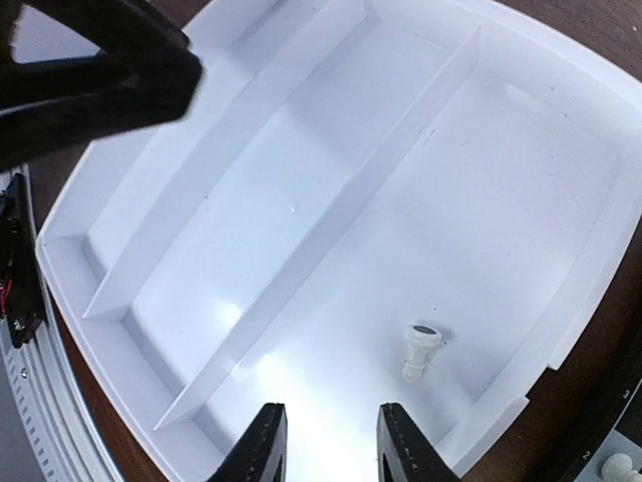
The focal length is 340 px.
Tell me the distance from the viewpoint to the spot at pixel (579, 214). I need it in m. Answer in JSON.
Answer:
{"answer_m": 0.132}
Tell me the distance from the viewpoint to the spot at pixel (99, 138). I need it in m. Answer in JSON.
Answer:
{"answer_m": 0.061}
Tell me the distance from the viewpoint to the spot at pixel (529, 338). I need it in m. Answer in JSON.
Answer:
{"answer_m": 0.124}
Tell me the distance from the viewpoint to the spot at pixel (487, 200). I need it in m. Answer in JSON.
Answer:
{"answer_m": 0.146}
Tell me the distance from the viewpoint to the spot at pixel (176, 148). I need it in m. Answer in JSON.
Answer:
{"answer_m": 0.207}
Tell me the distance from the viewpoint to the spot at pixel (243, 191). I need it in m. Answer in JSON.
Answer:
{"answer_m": 0.183}
